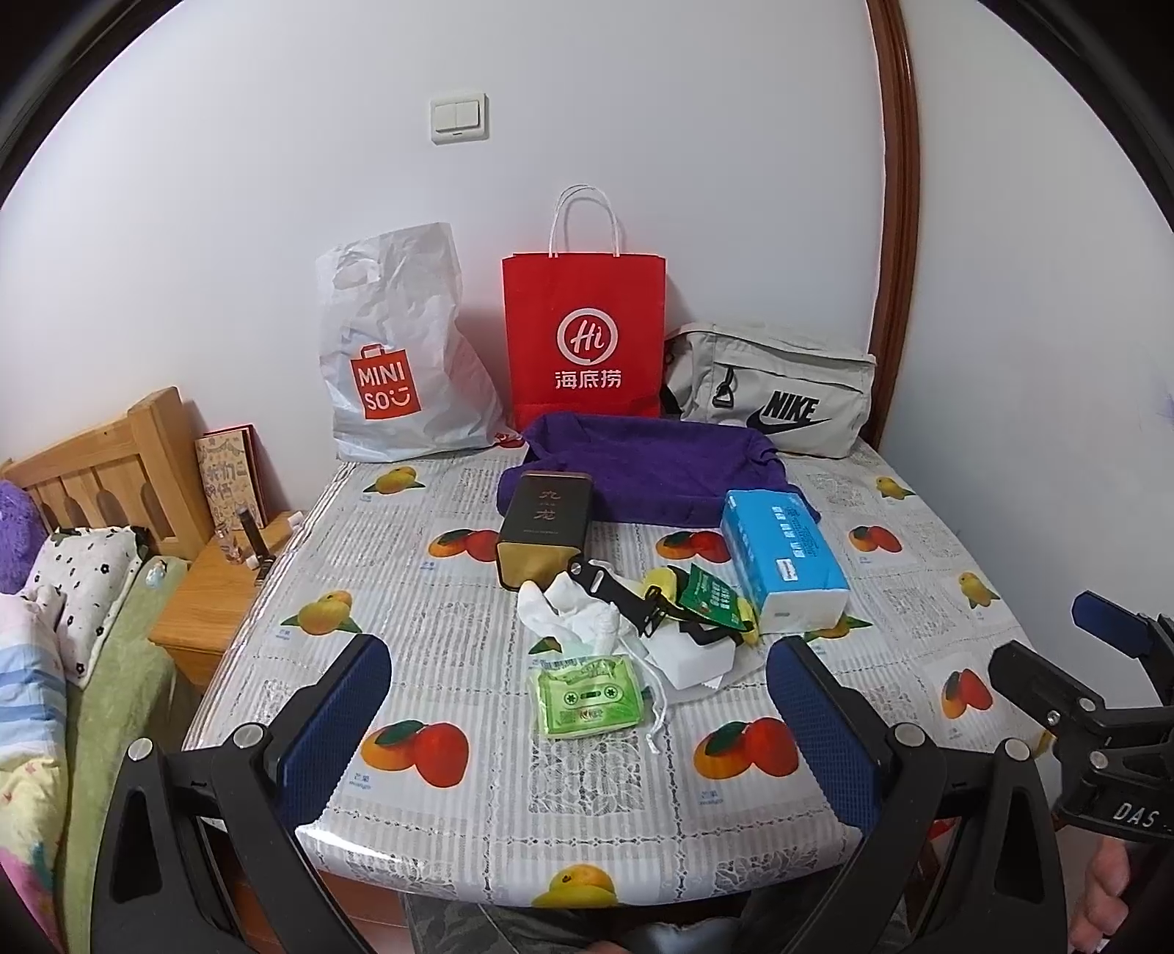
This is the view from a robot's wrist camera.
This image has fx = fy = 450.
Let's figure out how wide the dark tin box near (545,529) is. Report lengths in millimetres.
The true width of the dark tin box near (545,529) is 78 mm.
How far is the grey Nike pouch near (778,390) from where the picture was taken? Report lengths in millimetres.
The grey Nike pouch near (778,390) is at a depth of 615 mm.
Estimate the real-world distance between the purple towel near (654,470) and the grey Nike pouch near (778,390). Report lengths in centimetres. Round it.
The grey Nike pouch near (778,390) lies at a distance from the purple towel near (654,470) of about 24 cm.
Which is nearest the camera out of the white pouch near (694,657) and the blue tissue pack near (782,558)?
Comparing the white pouch near (694,657) with the blue tissue pack near (782,558), the nearer to the camera is the white pouch.
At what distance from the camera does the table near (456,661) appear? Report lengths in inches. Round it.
From the viewpoint of this photo, the table near (456,661) is 14 in away.
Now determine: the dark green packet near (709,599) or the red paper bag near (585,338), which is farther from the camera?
Of the dark green packet near (709,599) and the red paper bag near (585,338), the one farther from the camera is the red paper bag.
